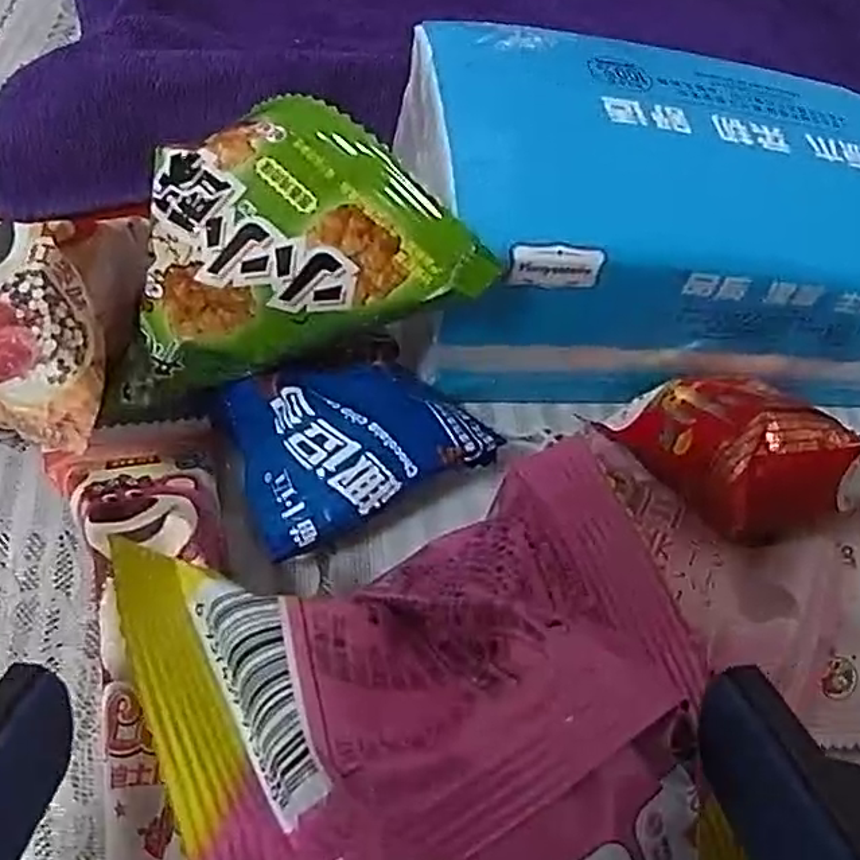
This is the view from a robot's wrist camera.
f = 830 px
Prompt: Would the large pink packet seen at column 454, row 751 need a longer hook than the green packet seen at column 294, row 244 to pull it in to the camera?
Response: No.

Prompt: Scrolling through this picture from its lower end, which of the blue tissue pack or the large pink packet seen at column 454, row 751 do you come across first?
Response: The large pink packet.

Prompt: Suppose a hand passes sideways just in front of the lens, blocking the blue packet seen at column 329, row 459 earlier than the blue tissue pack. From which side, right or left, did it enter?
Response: Left.

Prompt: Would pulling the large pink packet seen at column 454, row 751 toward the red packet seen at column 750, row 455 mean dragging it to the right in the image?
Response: Yes.

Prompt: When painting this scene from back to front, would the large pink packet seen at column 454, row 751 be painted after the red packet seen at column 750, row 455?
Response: Yes.

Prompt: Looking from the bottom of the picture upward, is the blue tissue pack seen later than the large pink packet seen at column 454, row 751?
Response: Yes.

